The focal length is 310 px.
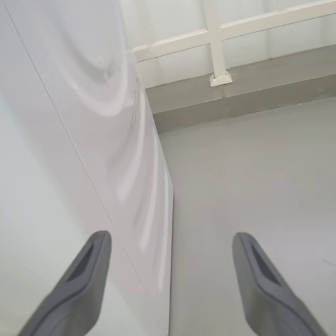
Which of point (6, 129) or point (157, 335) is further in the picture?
point (157, 335)

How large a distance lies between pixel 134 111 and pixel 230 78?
663 mm

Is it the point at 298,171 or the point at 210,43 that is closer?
the point at 298,171

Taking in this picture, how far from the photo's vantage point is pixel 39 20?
0.860ft

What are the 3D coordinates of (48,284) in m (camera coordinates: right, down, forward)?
(-0.126, 0.121, 0.306)

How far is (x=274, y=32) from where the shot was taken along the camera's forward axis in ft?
3.82

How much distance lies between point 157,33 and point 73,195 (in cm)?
95.7

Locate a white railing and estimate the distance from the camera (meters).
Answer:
(212, 33), 1.043 meters

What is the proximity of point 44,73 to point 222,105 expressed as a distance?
832 millimetres

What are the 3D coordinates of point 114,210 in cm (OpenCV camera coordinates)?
(-6.1, 4.8, 34.0)

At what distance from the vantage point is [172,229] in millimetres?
677

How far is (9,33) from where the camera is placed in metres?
0.22

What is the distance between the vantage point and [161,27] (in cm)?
108.5

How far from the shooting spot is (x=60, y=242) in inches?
10.63

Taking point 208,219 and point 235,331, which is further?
point 208,219

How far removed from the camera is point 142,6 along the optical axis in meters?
1.05

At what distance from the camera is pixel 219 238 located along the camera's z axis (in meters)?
0.63

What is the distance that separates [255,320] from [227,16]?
1122 mm
